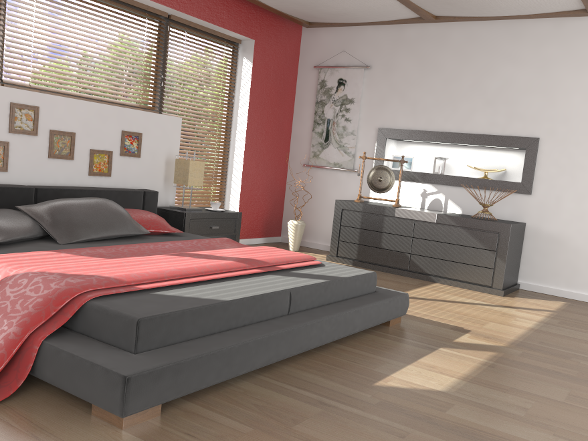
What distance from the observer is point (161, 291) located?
2.52 metres

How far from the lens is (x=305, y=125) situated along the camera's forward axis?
6.64m

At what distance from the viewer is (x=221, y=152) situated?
6.10m

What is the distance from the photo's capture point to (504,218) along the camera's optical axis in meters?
5.41

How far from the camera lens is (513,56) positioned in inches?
211

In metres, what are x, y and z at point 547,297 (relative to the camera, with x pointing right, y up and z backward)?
(2.18, -0.67, -5.03)

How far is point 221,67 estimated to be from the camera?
6.02 meters

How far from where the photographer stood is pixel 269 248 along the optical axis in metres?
3.75

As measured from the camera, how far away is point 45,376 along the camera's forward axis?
210cm

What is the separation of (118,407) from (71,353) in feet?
0.93

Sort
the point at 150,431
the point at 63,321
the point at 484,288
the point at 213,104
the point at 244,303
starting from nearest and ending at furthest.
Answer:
the point at 150,431, the point at 63,321, the point at 244,303, the point at 484,288, the point at 213,104

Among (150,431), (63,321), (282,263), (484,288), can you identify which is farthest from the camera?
(484,288)

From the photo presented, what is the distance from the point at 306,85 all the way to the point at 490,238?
9.22 feet

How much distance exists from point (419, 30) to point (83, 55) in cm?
316

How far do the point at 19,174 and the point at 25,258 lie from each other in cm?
154

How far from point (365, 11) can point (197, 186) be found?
7.50ft

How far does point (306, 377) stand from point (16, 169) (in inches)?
105

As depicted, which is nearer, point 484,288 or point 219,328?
point 219,328

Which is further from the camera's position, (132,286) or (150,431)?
(132,286)

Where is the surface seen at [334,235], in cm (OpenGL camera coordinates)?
(39, -15, -580)

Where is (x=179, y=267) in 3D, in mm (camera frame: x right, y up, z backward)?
(-537, -222, -2803)

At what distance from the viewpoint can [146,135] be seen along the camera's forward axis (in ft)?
16.2

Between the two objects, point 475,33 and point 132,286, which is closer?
point 132,286
